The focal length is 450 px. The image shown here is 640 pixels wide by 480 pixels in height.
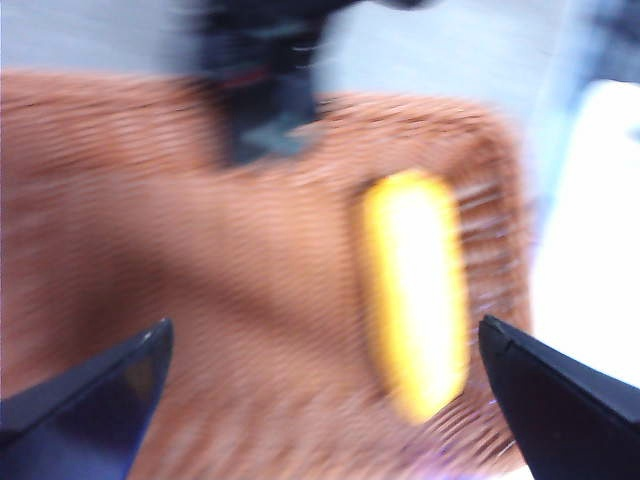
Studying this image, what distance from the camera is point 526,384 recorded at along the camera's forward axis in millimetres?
105

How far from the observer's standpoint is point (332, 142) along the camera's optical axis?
26.9 cm

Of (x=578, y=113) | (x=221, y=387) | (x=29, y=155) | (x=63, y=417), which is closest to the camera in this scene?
(x=63, y=417)

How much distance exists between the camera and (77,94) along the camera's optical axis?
0.728ft

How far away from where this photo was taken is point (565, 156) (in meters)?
0.377

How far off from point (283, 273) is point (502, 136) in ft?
0.505

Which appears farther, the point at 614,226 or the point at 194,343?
the point at 614,226

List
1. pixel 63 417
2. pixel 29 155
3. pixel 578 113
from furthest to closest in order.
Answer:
pixel 578 113, pixel 29 155, pixel 63 417

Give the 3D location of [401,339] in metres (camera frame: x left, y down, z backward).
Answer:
(-0.042, 0.056, -0.258)

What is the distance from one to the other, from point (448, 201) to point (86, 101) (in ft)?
0.699

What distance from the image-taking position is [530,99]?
38.3cm

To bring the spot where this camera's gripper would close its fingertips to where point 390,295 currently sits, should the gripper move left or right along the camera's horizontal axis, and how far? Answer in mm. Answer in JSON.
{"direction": "right", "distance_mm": 37}

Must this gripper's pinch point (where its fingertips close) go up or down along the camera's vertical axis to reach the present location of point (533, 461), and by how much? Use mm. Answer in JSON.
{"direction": "down", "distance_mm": 23}

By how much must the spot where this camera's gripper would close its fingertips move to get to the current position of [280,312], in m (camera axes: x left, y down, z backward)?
(0.028, 0.015, -0.134)

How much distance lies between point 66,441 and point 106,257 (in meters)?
0.177

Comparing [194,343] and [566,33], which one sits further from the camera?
[566,33]

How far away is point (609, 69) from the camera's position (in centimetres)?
39.7

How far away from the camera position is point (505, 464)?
0.930 feet

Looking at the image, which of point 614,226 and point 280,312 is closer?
point 280,312

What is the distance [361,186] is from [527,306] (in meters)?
0.125

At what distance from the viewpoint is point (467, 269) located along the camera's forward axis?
29.6cm

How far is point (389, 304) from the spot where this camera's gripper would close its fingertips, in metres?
0.135

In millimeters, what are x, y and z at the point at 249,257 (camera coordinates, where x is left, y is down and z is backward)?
(45, 10, -263)

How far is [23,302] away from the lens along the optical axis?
8.99 inches

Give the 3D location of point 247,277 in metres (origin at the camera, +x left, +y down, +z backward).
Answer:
(0.046, 0.021, -0.262)

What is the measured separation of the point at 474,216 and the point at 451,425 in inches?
5.25
